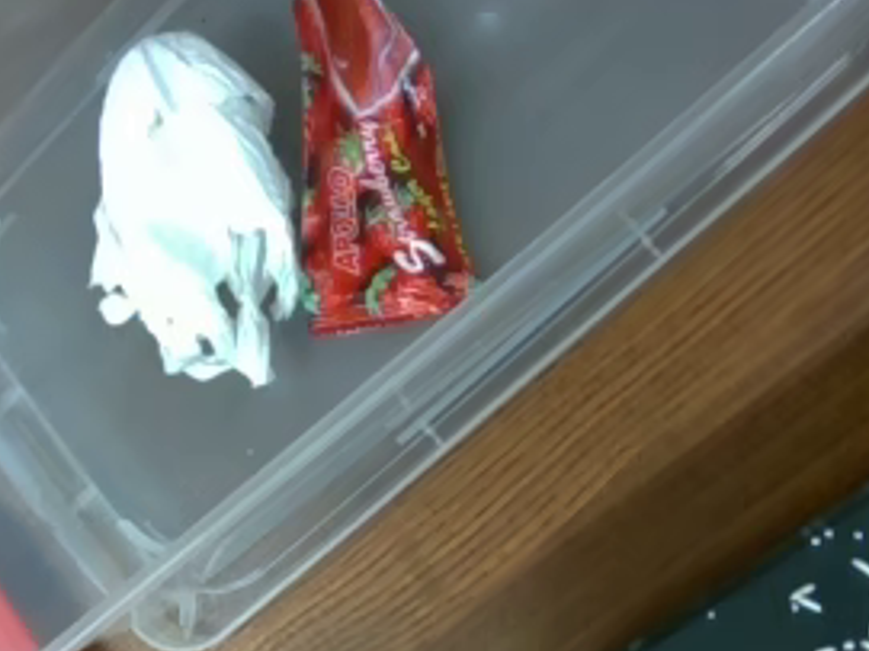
If I exchange the positions of the red wrapper @ (x=386, y=258) and the white tissue @ (x=194, y=187), which way does the red wrapper @ (x=386, y=258) travel in this photo, left or right? Left.
With zero at the image's left edge, would a horizontal ruler reading at the white tissue @ (x=194, y=187) exceed one at the red wrapper @ (x=386, y=258)? No.
